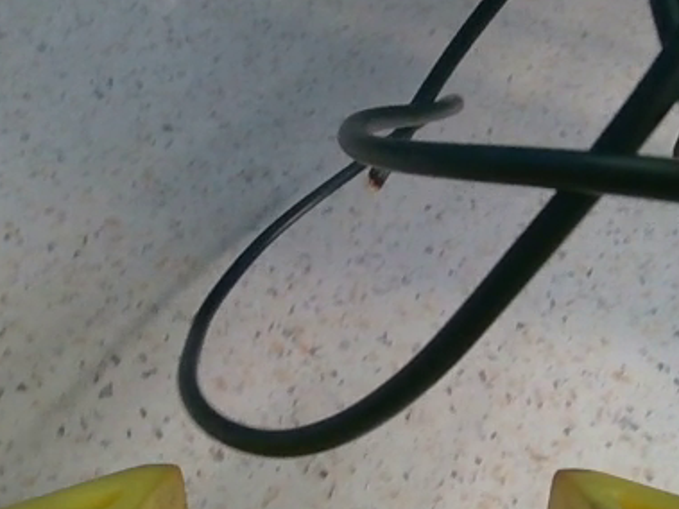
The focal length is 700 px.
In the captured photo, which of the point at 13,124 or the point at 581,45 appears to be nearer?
the point at 13,124

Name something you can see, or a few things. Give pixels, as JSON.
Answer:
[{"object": "black cable", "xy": [321, 429]}]

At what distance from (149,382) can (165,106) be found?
0.120 meters

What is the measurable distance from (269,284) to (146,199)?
0.173 feet

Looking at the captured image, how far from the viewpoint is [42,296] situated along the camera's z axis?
0.201 metres

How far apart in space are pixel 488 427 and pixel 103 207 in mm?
139

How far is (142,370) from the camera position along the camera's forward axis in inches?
7.52

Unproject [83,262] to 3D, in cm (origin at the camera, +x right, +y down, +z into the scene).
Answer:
(-7.7, 0.2, 21.1)

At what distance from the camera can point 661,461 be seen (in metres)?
0.200

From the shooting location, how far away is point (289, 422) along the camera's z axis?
0.188m

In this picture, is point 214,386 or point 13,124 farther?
point 13,124

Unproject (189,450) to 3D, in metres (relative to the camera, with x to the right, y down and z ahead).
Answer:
(-0.038, 0.050, 0.178)

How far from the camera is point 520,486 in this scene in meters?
0.187

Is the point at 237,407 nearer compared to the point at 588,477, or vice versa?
the point at 588,477

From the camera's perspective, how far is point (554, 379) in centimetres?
21.3

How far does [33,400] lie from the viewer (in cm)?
18.0

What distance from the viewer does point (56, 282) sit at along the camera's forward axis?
20.5 centimetres

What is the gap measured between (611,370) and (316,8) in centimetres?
21.7
